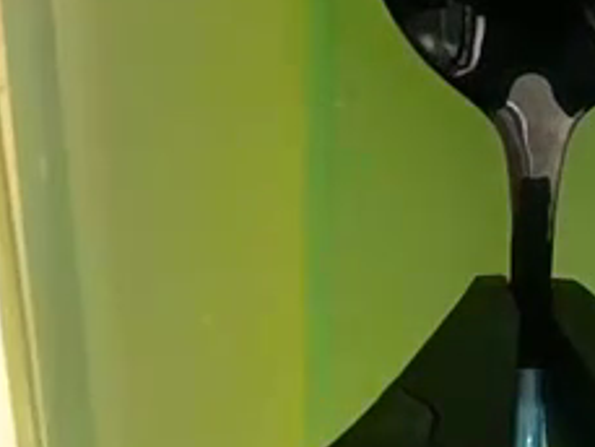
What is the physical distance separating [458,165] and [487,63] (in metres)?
0.041

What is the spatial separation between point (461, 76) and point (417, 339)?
6.2cm

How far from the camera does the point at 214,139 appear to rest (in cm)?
13.7

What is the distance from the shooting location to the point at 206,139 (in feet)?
0.450

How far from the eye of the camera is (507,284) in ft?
0.335

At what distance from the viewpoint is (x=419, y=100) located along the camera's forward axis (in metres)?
0.124

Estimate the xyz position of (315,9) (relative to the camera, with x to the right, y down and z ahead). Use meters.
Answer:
(0.003, -0.032, 0.124)

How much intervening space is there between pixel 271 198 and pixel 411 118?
0.027 m

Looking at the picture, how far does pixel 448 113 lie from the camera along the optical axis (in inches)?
4.83

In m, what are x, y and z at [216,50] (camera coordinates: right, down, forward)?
(-0.012, -0.026, 0.131)

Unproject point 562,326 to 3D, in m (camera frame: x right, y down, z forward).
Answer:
(0.028, 0.011, 0.087)

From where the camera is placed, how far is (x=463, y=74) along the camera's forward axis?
0.282 feet

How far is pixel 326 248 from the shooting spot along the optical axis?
0.455 ft

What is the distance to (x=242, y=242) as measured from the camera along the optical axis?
14.3 centimetres

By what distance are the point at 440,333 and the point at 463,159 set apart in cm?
4.3

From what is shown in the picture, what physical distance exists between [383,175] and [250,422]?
55mm

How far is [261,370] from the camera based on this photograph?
5.99 inches
